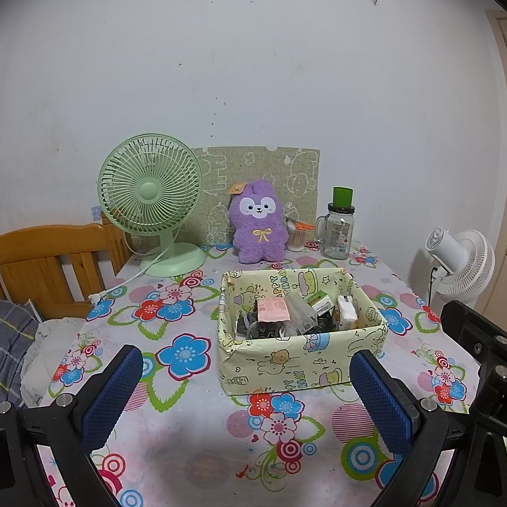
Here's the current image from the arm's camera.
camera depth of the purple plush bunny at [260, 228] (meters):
0.599
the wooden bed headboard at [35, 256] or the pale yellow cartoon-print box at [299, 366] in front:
pale yellow cartoon-print box
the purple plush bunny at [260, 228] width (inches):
4.9
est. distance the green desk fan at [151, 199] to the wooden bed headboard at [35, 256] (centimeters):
60.4
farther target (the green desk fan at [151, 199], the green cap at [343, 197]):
green cap
